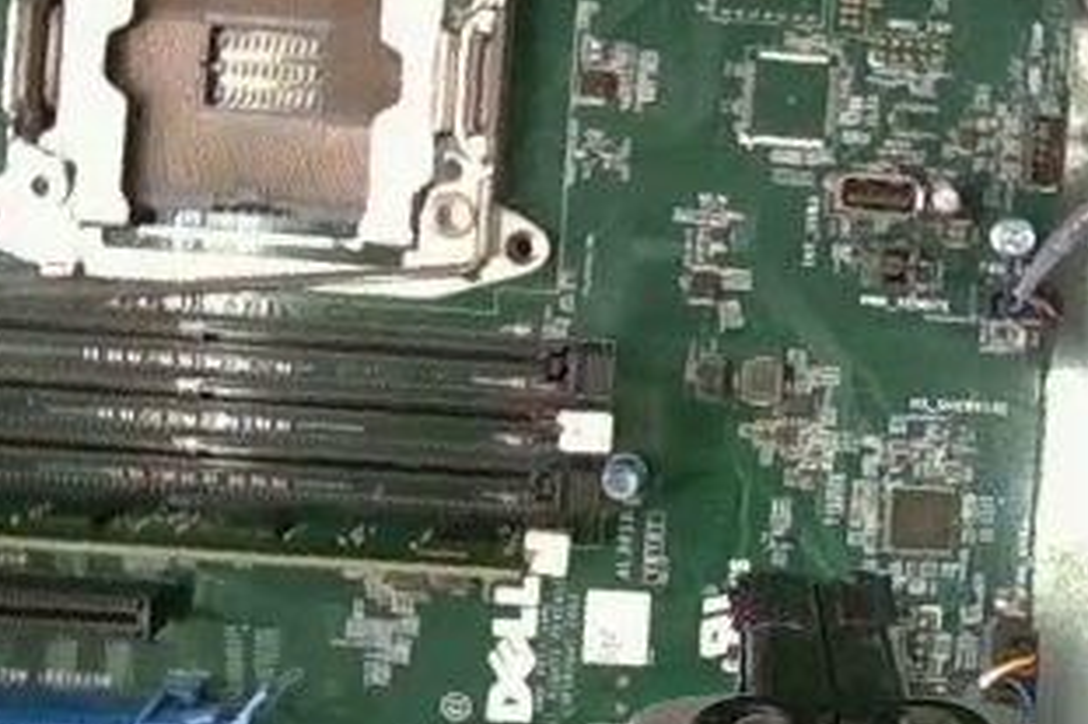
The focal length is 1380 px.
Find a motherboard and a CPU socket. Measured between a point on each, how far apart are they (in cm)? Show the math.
Motherboard: pixel (302, 211), depth ≈ 24.1 cm
CPU socket: pixel (253, 85), depth ≈ 24.2 cm
Offset across the image ≈ 2.4 cm
Depth offset = 24.2 − 24.1 = 0.1 cm
Straight-line distance = √(offset across the image² + depth offset²) = √(2.4² + 0.1²) = 2.4 cm
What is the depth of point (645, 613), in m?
0.247
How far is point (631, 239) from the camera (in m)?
0.247
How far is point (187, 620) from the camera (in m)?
0.243
